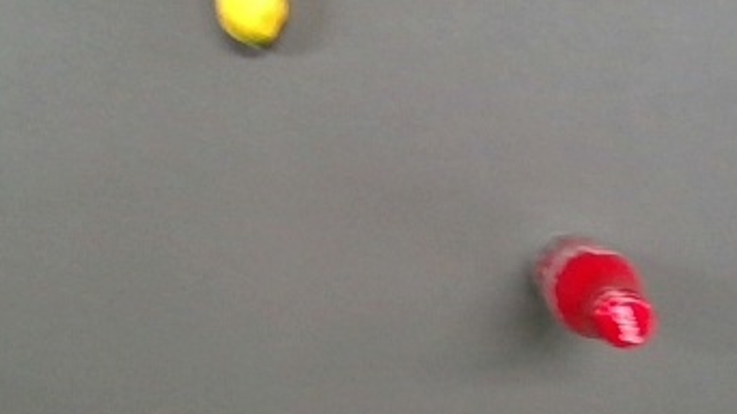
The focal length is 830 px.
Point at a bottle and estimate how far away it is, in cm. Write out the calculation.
Location: (587, 283)
Endpoints: (566, 324), (629, 262)
Size in the image = √((629 - 566)² + (324 - 262)²) = 88 px
Physical size ≈ 4.9 cm
Distance from the camera = focal length × physical size / size in the image = 830 × 4.9 / 88 = 46.2 cm
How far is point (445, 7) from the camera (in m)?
0.559
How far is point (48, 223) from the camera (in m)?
0.573
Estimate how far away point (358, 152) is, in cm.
57.1
